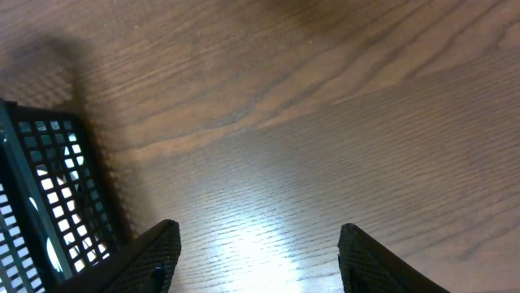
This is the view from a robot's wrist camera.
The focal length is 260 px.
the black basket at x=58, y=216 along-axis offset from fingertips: 10 cm
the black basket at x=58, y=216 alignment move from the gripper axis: 17 cm to the left, then 7 cm down
